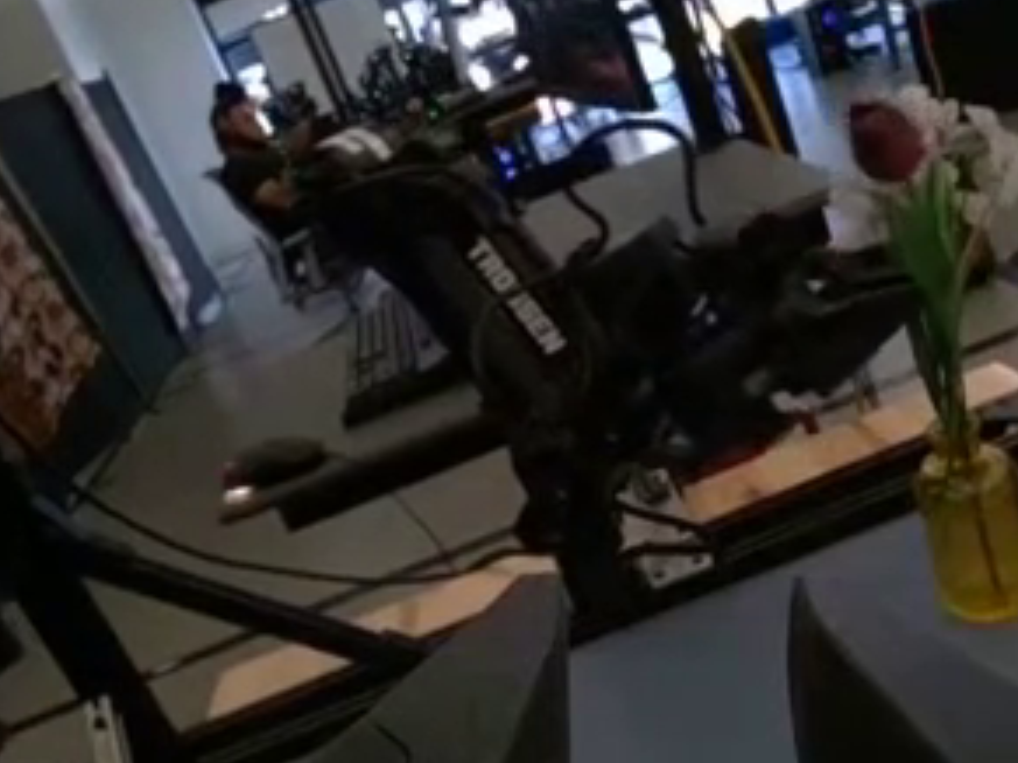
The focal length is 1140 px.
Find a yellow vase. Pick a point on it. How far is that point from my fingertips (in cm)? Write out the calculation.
Where the fingertips would meet: at (690, 620), depth: about 10.9 cm
Yellow vase: at (970, 502), depth: about 68.3 cm
Ahead = object depth - fingertip depth = 68.3 - 10.9 = 57.4 cm
Right of the fingertips: about 22.4 cm
Down from the fingertips: about 2.7 cm
Total distance = sqrt(ahead^2 + right^2 + down^2) = sqrt(57.4^2 + 22.4^2 + 2.7^2) = 61.7 cm
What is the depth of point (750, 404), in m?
0.640
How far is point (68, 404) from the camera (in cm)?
457.3
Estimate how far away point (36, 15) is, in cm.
520.6
